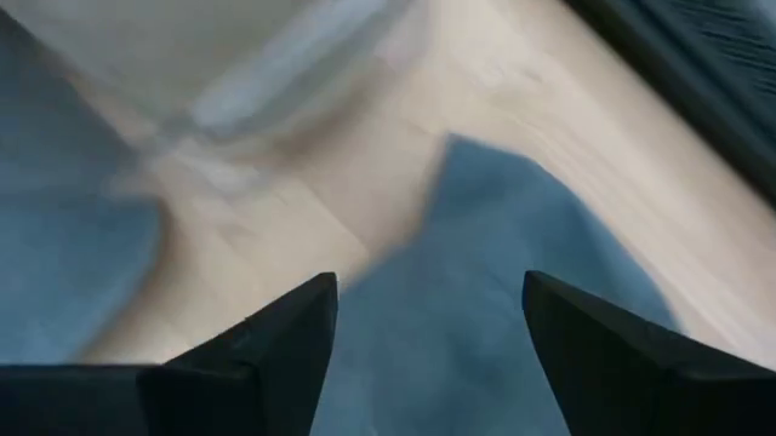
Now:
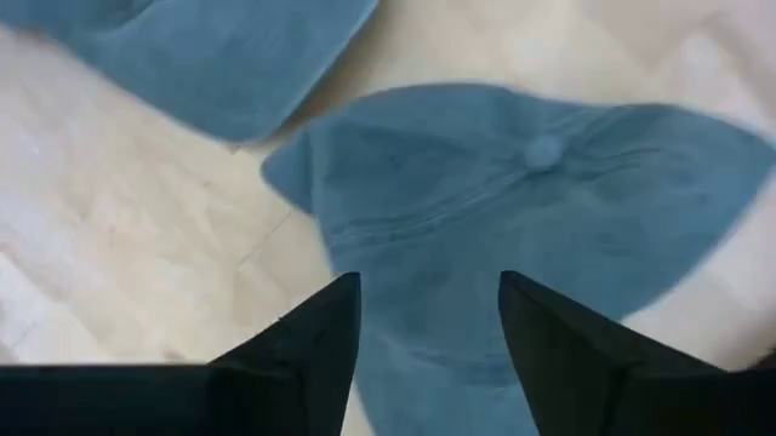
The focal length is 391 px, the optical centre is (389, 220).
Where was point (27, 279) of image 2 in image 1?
out of view
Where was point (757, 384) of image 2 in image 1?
on the gripper
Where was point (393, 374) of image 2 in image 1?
out of view
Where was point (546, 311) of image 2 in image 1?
on the gripper
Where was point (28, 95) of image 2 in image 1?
out of view
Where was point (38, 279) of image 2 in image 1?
out of view
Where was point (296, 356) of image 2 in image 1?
on the gripper
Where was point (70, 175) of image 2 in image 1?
out of view
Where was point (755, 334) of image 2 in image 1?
out of view
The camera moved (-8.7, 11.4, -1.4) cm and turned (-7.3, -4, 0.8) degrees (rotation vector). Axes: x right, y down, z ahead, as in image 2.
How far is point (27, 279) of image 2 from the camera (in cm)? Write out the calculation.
In image 1: out of view, so can't triangulate
Estimated depth ≈ 23.4 cm
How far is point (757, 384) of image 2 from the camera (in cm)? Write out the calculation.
In image 1: it moves with the camera, so can't triangulate
Estimated depth ≈ 3.8 cm
